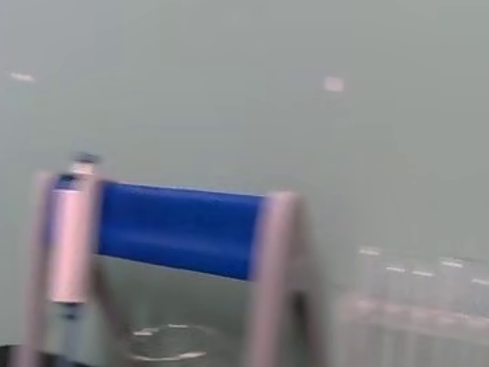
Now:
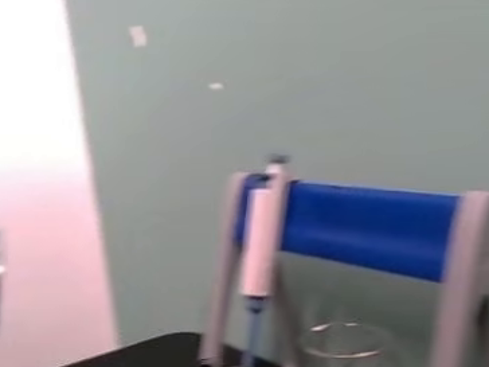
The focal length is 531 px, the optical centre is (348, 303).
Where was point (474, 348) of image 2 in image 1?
[299, 343]
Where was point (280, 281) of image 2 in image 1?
[100, 286]
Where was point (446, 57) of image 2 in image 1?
[256, 62]
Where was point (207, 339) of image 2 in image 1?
[21, 351]
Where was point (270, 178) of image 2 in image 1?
[78, 178]
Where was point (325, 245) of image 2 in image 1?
[141, 247]
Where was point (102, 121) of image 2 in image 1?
out of view
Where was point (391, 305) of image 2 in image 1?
[220, 306]
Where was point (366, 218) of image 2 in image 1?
[180, 219]
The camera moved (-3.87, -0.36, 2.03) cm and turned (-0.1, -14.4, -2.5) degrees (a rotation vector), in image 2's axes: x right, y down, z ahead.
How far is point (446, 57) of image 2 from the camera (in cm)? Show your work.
In image 1: (256, 62)
Lens distortion: small
With the camera's turn undone = (256, 62) rotated by (0.1, 14.4, 2.5) degrees = (401, 62)
Shift in x = 401 - 446 = -45 px
Pixels from centre = 401 - 348 = 53 px
Depth = (focal length * move right - pixels from centre * move ahead) / shift = (531 * (-3.87) - 53 * 2.03) / (-45) = (-2054.97 - 107.59) / (-45) = -2162.56 / (-45) = 48.1 cm
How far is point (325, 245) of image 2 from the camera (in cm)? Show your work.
In image 1: (141, 247)
Lens distortion: small
With the camera's turn undone = (141, 247) rotated by (0.1, 14.4, 2.5) degrees = (286, 244)
Shift in x = 286 - 325 = -39 px
Pixels from centre = 286 - 348 = -62 px
Depth = (focal length * move right - pixels from centre * move ahead) / shift = (531 * (-3.87) - (-62) * 2.03) / (-39) = (-2054.97 - (-125.86)) / (-39) = -1929.11 / (-39) = 49.5 cm
